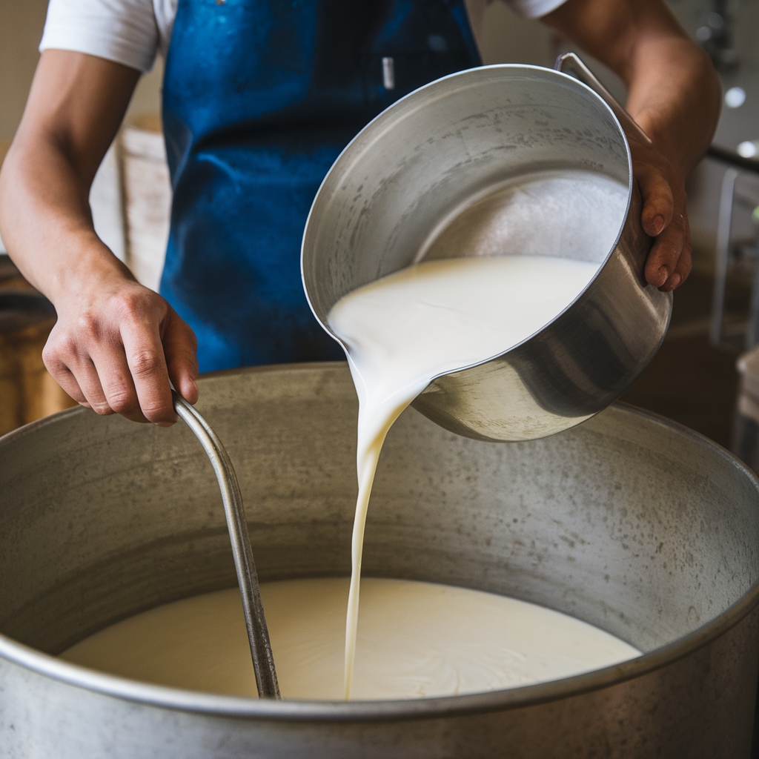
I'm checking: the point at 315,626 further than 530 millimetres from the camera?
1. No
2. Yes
2.
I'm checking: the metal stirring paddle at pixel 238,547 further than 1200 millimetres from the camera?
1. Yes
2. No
2.
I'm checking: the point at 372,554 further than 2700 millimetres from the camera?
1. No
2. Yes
1.
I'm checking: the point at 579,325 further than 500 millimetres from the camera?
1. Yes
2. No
1.
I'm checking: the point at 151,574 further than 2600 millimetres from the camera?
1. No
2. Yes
1.
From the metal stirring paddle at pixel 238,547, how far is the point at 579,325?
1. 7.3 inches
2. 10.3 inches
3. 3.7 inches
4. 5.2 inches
2.
